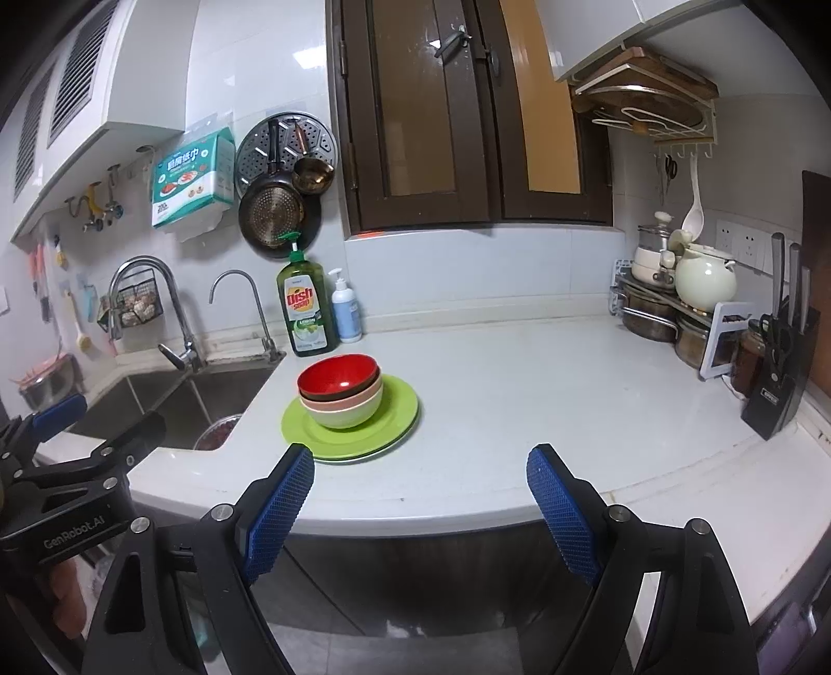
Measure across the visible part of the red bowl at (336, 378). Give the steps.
Actual size ≈ 12.3 cm
Edge pixels: (298, 390), (377, 365)
Apparent size = √((377 - 298)² + (390 - 365)²) = 83 px
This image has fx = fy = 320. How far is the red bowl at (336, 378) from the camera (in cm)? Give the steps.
Depth = focal length × actual size / apparent size = 320 × 12.3 / 83 = 47.4 cm
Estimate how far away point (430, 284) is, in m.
0.788
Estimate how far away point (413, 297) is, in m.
0.801
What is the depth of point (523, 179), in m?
0.720
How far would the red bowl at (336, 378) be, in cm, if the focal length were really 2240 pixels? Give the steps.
Depth = focal length × actual size / apparent size = 2240 × 12.3 / 83 = 332.0 cm
